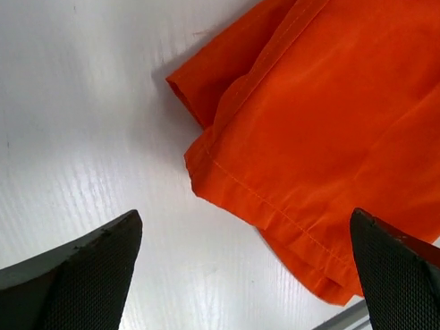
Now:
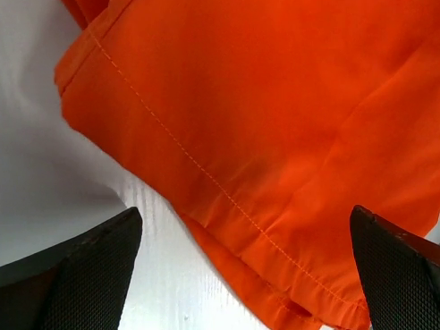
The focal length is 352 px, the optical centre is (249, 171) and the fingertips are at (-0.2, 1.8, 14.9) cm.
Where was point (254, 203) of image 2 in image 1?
[298, 213]
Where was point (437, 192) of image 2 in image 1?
out of view
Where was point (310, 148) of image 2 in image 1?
[343, 170]
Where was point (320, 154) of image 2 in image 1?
[351, 172]
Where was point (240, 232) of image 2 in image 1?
[288, 232]
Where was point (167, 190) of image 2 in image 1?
[243, 214]
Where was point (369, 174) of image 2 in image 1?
[397, 183]
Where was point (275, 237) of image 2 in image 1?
[314, 234]
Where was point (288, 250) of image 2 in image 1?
[323, 242]
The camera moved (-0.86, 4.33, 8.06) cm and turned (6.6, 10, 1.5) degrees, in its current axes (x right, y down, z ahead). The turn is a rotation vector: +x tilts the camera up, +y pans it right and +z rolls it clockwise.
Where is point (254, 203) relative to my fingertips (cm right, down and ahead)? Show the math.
In image 1: (298, 213)
Lens distortion: small
Without the rotation = (298, 213) rotated by (-6.6, -10, -1.5) degrees = (238, 254)
Disparity in y = 254 - 203 = 51 px
Pixels from centre = 254 - 171 = 83 px
Depth = (focal length * move down - pixels from centre * move ahead) / disparity = (352 * 4.33 - 83 * 8.06) / 51 = (1524.16 - 668.98) / 51 = 855.18 / 51 = 16.8 cm
Right of the camera = (x - centre x) * depth / focal length = (254 - 249) * 16.8 / 352 = 0.2 cm
Down from the camera = (y - centre y) * depth / focal length = (203 - 171) * 16.8 / 352 = 1.5 cm
Offset = (right, down, depth) - fingertips = (0.2, 1.5, 16.8) - (-0.2, 1.8, 14.9) = (0.4, -0.3, 1.9) cm
Would closing now pinch that exact spot? maybe
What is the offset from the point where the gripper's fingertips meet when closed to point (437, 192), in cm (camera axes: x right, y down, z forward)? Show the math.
In image 1: out of view, so can't triangulate
Depth by eye ~ 29.1 cm
Right of the camera ~ 15.7 cm
Down from the camera ~ 1.8 cm
Offset = (right, down, depth) - fingertips = (15.7, 1.8, 29.1) - (-0.2, 1.8, 14.9) = (15.9, 0.0, 14.2) cm
Would closing now pinch that exact spot? no
